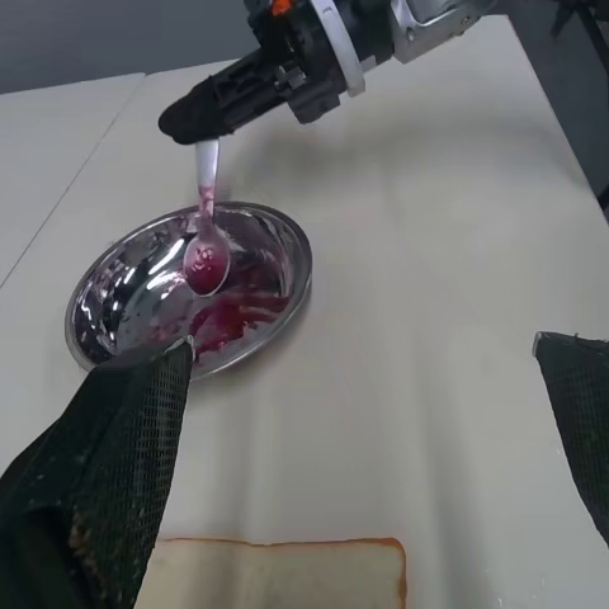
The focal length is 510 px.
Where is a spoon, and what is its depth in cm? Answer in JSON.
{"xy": [204, 222], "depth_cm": 30.6}
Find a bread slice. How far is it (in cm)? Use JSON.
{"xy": [273, 574], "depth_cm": 18.5}
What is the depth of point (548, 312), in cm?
24.6
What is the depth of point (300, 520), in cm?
20.1
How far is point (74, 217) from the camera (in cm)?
39.3
